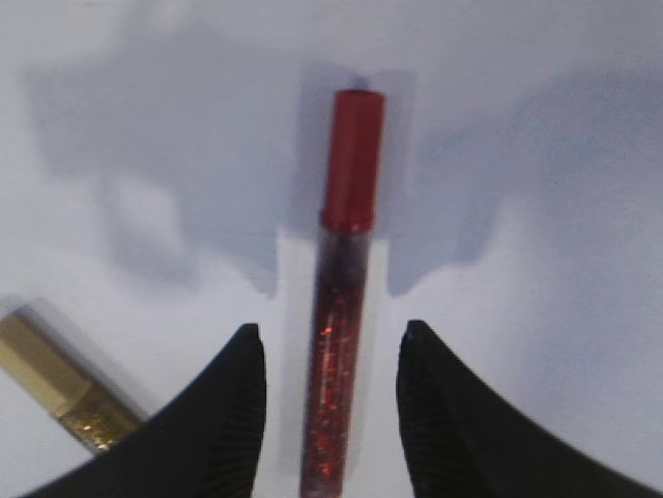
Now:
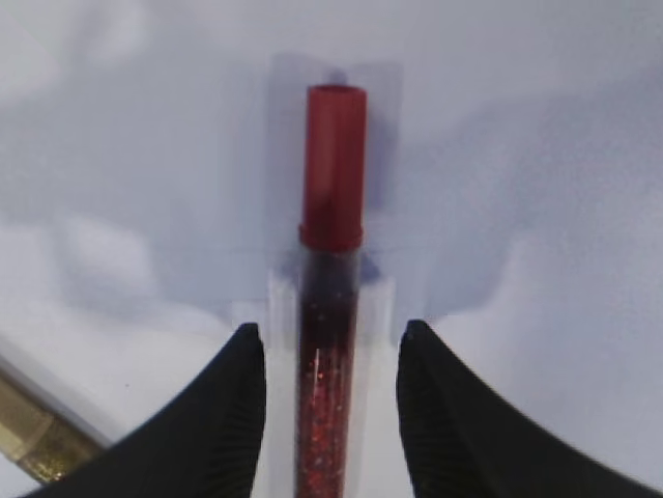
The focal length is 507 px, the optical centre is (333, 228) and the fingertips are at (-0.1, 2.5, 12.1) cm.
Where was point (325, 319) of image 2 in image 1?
[338, 292]
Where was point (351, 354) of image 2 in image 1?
[359, 326]
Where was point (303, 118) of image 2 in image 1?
[329, 118]
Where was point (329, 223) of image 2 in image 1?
[346, 207]
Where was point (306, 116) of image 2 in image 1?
[331, 117]
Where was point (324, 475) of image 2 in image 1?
[330, 436]
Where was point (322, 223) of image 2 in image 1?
[339, 209]
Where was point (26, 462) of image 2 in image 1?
[66, 419]
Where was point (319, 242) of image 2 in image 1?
[336, 225]
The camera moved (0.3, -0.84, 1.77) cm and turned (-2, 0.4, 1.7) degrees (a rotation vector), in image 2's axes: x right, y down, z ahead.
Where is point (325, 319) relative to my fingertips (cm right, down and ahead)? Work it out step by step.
In image 1: (338, 292)
Lens distortion: small
Corrected for the turn = (338, 292) rotated by (2, -0.4, -1.7) degrees = (336, 274)
Parallax in y = 274 - 319 = -45 px
Pixels from centre = 274 - 228 = 46 px
Depth = (focal length × move down - pixels from centre × move ahead) / parallax = (507 × (-0.84) - 46 × 1.77) / (-45) = (-425.88 - 81.42) / (-45) = -507.3 / (-45) = 11.3 cm
Right of the camera = (x - centre x) × depth / focal length = (325 - 333) × 11.3 / 507 = -0.2 cm
Down from the camera = (y - centre y) × depth / focal length = (319 - 228) × 11.3 / 507 = 2.0 cm
Offset = (right, down, depth) - fingertips = (-0.2, 2.0, 11.3) - (-0.1, 2.5, 12.1) = (-0.1, -0.5, -0.8) cm
Between the fingers? yes
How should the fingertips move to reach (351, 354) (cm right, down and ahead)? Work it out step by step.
In image 1: (359, 326)
Lens distortion: small
Corrected for the turn = (359, 326) rotated by (2, -0.4, -1.7) degrees = (358, 307)
Parallax in y = 307 - 354 = -47 px
Pixels from centre = 307 - 228 = 79 px
Depth = (focal length × move down - pixels from centre × move ahead) / parallax = (507 × (-0.84) - 79 × 1.77) / (-47) = (-425.88 - 139.83) / (-47) = -565.71 / (-47) = 12.0 cm
Right of the camera = (x - centre x) × depth / focal length = (351 - 333) × 12.0 / 507 = 0.4 cm
Down from the camera = (y - centre y) × depth / focal length = (354 - 228) × 12.0 / 507 = 3.0 cm
Offset = (right, down, depth) - fingertips = (0.4, 3.0, 12.0) - (-0.1, 2.5, 12.1) = (0.5, 0.5, -0.1) cm
Between the fingers? yes
